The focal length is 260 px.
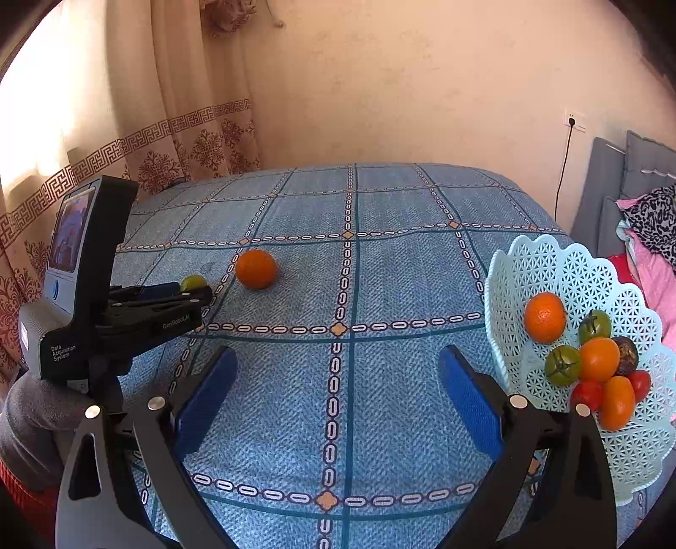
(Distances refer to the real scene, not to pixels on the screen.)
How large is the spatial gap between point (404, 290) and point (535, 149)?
1.232 meters

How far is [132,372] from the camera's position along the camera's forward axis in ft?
0.561

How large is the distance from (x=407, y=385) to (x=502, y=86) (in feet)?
4.028

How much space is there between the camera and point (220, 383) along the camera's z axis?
0.305 feet

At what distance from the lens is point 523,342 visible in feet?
0.505

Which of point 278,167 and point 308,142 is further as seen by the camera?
point 278,167

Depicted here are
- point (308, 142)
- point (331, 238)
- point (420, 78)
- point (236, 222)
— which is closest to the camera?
point (331, 238)

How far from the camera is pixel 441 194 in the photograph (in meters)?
0.347

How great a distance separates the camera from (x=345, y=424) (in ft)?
0.471

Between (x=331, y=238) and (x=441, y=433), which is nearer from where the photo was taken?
(x=441, y=433)

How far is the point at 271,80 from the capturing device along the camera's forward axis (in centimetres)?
84.9

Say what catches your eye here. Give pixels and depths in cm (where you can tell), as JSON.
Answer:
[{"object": "black cable", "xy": [564, 169]}, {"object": "orange", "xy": [256, 268], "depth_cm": 22.8}, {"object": "light blue lattice basket", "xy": [549, 270], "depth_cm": 16.9}, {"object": "green tomato", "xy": [193, 281], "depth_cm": 22.1}]

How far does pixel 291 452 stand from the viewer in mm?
130

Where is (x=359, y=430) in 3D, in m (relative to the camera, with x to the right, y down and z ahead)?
(0.015, 0.094, 0.139)

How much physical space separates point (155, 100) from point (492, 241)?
2.578ft

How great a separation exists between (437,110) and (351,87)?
1.204 feet

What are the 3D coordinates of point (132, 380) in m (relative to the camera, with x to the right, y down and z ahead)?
(-0.180, 0.092, 0.165)

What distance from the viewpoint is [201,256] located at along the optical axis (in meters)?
0.291
